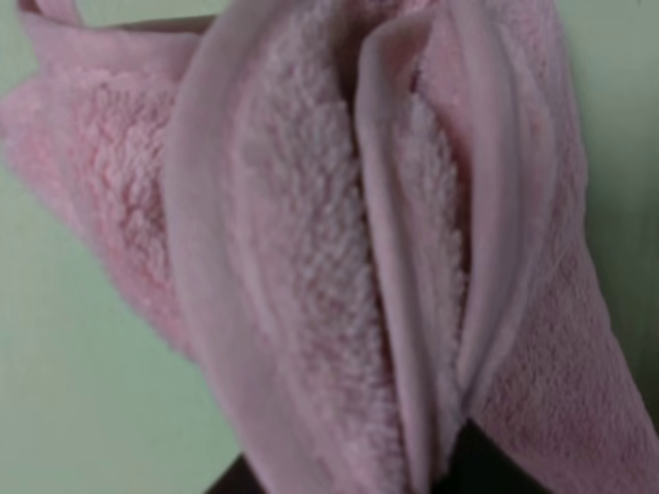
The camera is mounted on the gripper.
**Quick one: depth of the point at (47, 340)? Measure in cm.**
It's roughly 22.4 cm from the lens.

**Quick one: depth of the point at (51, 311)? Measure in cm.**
It's roughly 22.3 cm from the lens.

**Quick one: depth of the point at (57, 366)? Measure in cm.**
It's roughly 22.6 cm from the lens.

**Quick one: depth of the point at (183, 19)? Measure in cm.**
It's roughly 20.3 cm from the lens.

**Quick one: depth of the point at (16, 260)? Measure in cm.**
It's roughly 22.0 cm from the lens.

